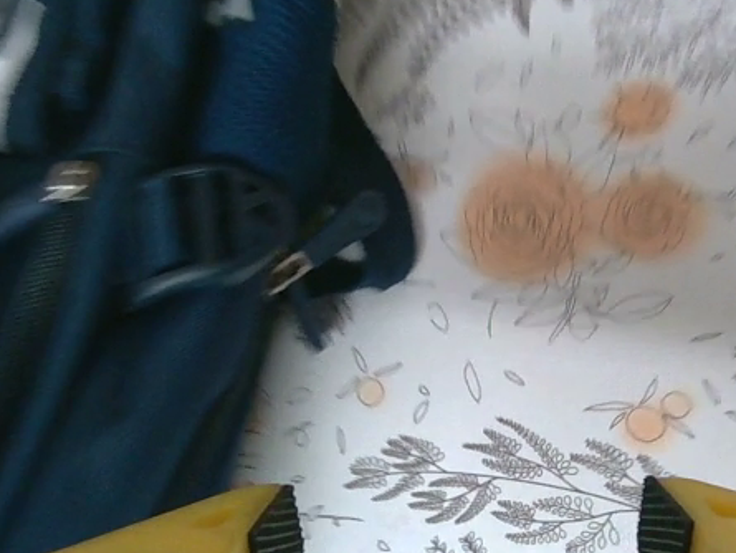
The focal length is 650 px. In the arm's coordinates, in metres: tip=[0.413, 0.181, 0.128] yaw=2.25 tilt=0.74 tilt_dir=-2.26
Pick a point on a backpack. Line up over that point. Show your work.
Backpack: pixel (124, 68)
Spot straight below the gripper: (534, 481)
Offset right in the picture ≈ -0.103 m
Offset up in the picture ≈ 0.113 m
Picture right, in the arm's axes = (cos(yaw), sin(yaw)) = (cos(2.25), sin(2.25)) = (-0.628, 0.778)
Picture up, in the arm's axes = (-sin(yaw), cos(yaw)) = (-0.778, -0.628)
Move = offset right * picture right + offset up * picture up = -0.103 * (-0.628, 0.778) + 0.113 * (-0.778, -0.628) = (-0.023, -0.151) m
New position = tip + move = (0.413, 0.181) + (-0.023, -0.151) = (0.390, 0.030) m
Distance to move = sqrt((-0.023)^2 + (-0.151)^2) = 0.153 m
Lined up already (within 0.02 m)? 0.153 >= 0.02, so no
